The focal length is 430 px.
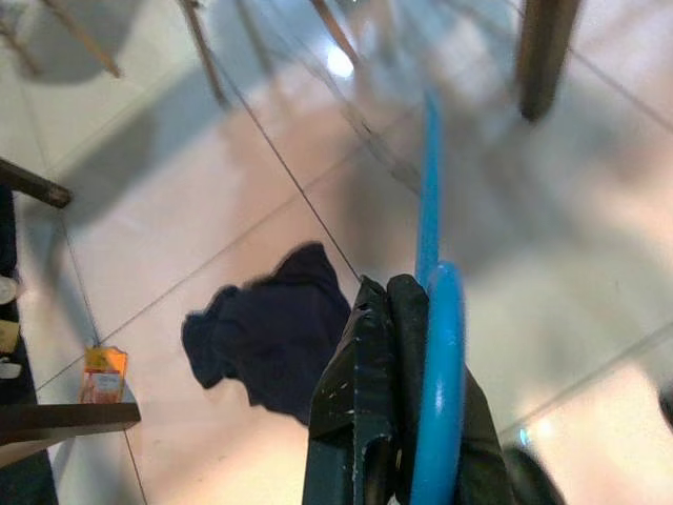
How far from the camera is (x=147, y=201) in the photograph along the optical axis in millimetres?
1003

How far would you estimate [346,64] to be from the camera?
0.952 m

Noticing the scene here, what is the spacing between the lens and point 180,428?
0.836 meters

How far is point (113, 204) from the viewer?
3.374 ft

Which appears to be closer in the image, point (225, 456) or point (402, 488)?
point (402, 488)

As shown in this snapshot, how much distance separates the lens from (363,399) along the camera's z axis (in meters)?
0.065

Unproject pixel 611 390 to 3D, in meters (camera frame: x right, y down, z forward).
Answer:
(0.405, 0.207, 0.622)

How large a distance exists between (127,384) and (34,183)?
0.549m

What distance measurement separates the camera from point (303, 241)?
0.868 meters

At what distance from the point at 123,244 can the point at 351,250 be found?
1.805 ft

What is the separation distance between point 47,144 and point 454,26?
108.3cm

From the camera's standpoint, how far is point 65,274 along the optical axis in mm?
1012

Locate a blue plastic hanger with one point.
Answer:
(436, 400)

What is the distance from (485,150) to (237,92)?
0.591m

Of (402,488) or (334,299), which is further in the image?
(334,299)

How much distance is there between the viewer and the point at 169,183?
100.0cm

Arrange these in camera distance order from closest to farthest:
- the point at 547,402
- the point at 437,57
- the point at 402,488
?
the point at 402,488, the point at 547,402, the point at 437,57

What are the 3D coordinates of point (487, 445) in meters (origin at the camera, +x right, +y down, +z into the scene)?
(0.022, 0.029, 0.062)
